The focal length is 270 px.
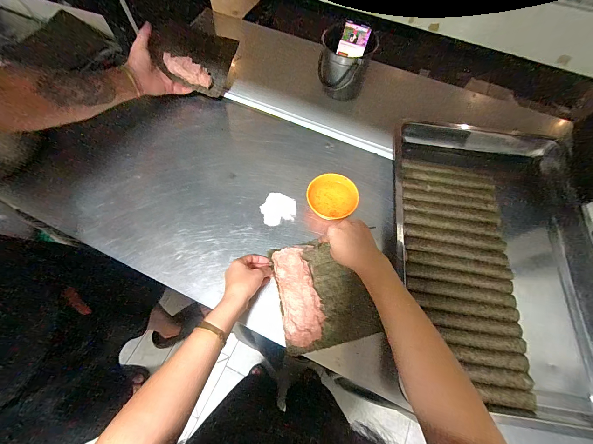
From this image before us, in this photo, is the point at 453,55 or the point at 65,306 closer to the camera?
the point at 65,306

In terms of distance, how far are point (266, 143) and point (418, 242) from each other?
0.417m

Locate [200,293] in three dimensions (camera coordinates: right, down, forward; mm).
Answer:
(-182, 135, 506)

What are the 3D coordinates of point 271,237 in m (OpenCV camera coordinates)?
(-0.053, 0.033, 0.563)

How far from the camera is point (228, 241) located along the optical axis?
0.558m

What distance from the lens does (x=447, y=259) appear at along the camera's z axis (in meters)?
0.527

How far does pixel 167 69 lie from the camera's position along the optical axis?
0.654 metres

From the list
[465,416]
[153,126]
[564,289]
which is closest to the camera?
[465,416]

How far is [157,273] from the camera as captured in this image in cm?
51.6

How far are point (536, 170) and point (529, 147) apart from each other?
2.31 inches

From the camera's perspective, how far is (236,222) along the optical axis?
0.574m

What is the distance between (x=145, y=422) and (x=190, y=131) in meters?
0.608

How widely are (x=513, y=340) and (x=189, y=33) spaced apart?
0.969 metres

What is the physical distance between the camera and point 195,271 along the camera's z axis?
0.529 meters

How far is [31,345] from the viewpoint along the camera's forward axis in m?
0.487

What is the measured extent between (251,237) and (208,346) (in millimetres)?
249

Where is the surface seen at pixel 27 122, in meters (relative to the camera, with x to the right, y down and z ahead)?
(-0.613, -0.228, 0.612)

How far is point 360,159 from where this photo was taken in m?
0.648

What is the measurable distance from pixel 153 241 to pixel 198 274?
0.398ft

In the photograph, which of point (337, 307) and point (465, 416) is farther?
point (337, 307)

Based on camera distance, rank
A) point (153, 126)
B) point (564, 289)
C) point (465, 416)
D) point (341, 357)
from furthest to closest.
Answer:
point (153, 126) > point (564, 289) > point (341, 357) > point (465, 416)

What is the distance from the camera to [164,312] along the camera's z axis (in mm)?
995

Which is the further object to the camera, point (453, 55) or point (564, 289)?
point (453, 55)
